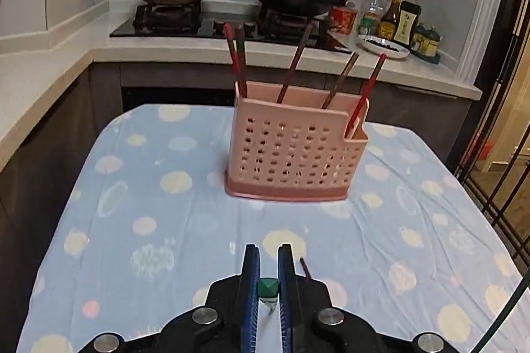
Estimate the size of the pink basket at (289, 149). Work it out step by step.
Real size ≈ 18.2 cm
Edges: (231, 137), (363, 153)
Size in the image = sqrt((363 - 231)^2 + (153 - 137)^2) = 133 px
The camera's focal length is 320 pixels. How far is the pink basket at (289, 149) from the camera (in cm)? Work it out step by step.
Depth = focal length * real size / size in the image = 320 * 18.2 / 133 = 43.8 cm
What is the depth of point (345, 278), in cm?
36.1
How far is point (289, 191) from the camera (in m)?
0.45
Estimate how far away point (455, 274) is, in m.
0.38
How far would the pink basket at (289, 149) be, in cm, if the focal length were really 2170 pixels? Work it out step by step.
Depth = focal length * real size / size in the image = 2170 * 18.2 / 133 = 296.9 cm
